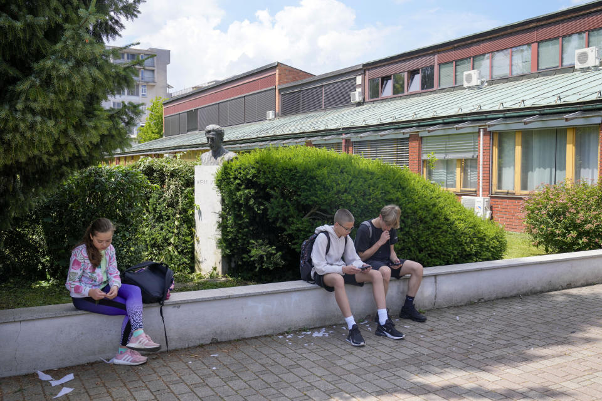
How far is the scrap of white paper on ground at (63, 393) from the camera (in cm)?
391.2
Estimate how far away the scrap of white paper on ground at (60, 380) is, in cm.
412.5
